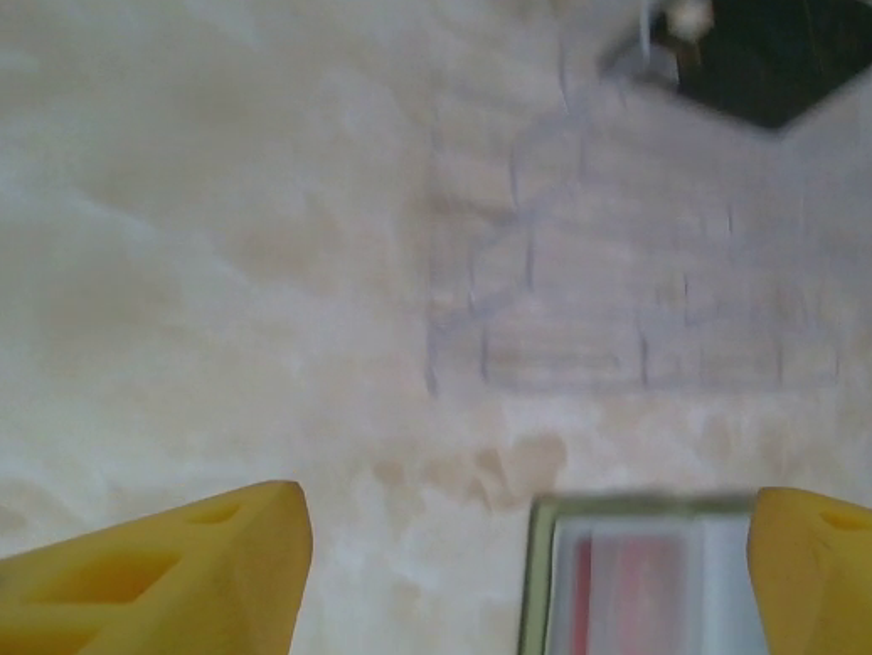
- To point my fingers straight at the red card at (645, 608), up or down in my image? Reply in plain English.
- Pointing the TCP at the red card at (645, 608) means moving it in the image down.
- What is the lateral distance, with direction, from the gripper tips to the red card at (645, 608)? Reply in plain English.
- The horizontal offset in the image from the tool tip to the red card at (645, 608) is 45mm right.
